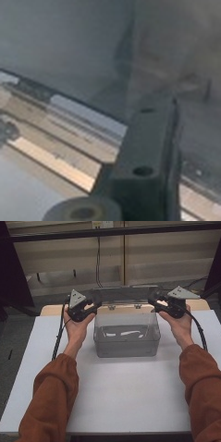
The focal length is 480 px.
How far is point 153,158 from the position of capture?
8.1 cm

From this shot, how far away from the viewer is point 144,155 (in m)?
0.082

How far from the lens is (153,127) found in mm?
92

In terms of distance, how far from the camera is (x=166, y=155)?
0.272ft

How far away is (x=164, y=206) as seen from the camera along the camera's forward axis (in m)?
0.076
